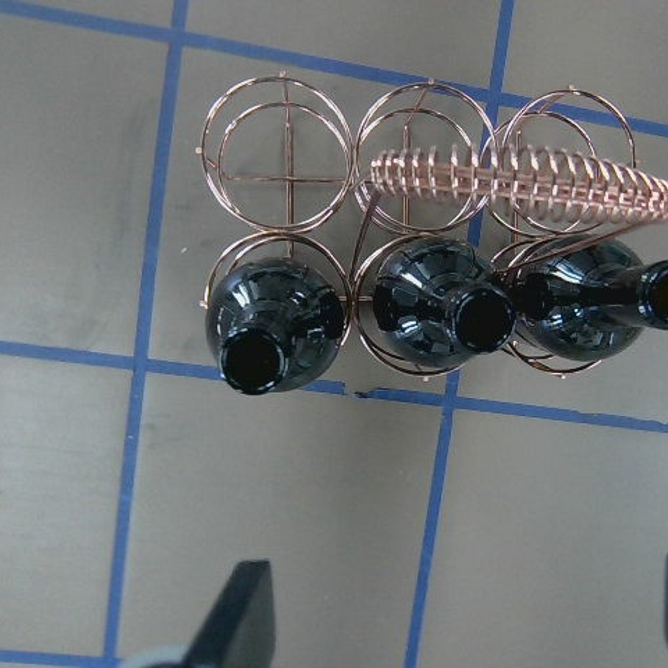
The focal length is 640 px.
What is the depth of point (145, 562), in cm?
49.8
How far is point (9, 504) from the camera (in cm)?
48.2
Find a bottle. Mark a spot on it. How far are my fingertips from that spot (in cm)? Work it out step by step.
Where the fingertips would meet: pixel (465, 571), depth ≈ 16.0 cm
Bottle: pixel (253, 302), depth ≈ 31.1 cm
Ahead = object depth - fingertip depth = 31.1 - 16.0 = 15.1 cm
Right of the fingertips ≈ -9.2 cm
Down from the fingertips ≈ -7.3 cm
Straight-line distance = √(ahead² + right² + down²) = √(15.1² + (-9.2)² + (-7.3)²) = 19.1 cm
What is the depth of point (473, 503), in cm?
52.5
